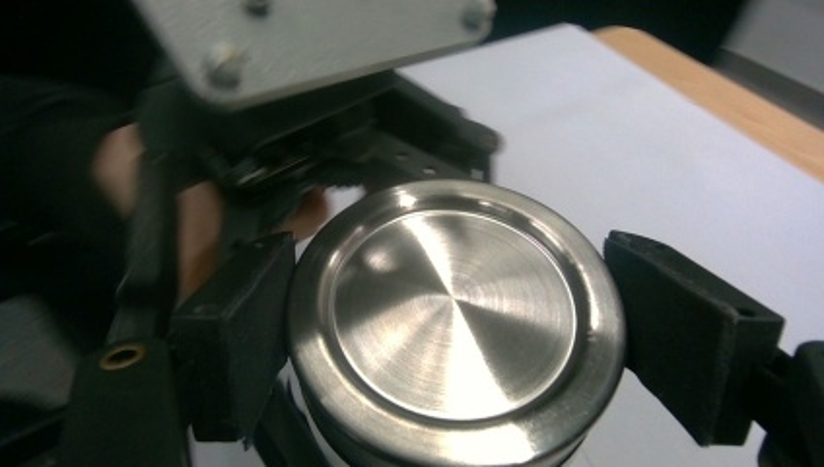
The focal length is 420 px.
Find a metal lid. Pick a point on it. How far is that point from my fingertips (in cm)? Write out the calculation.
Where the fingertips would meet: pixel (444, 257), depth ≈ 11.2 cm
Metal lid: pixel (455, 325), depth ≈ 7.7 cm
Ahead = object depth - fingertip depth = 7.7 - 11.2 = -3.5 cm
Right of the fingertips ≈ -0.1 cm
Down from the fingertips ≈ 1.0 cm
Straight-line distance = √(ahead² + right² + down²) = √((-3.5)² + (-0.1)² + 1.0²) = 3.6 cm
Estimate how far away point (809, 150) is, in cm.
39.7
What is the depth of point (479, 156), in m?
0.147
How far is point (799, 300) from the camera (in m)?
0.279
